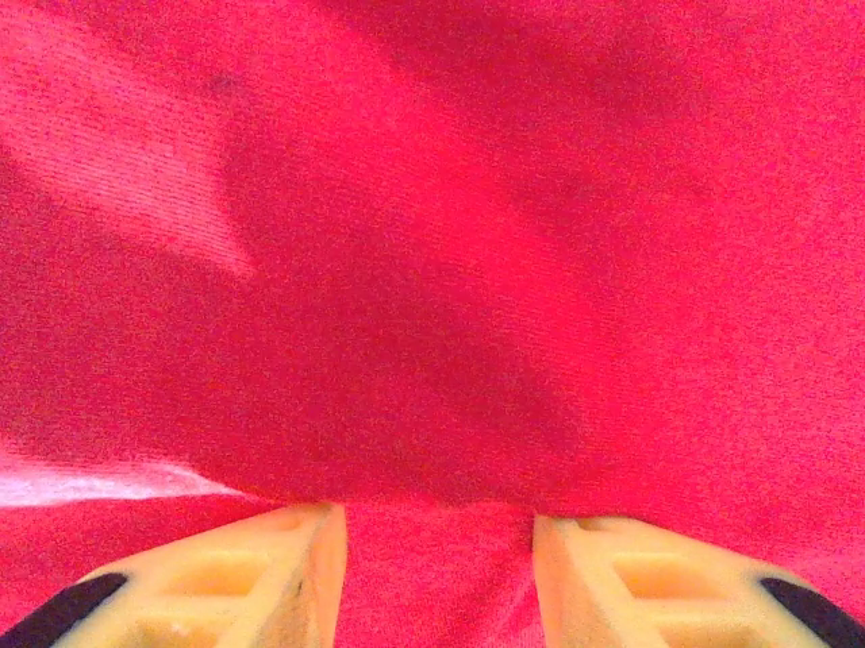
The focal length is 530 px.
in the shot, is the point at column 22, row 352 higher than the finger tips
Yes
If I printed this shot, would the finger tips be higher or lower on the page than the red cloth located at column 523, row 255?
Lower
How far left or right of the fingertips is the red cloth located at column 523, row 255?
Right by 1 centimeter
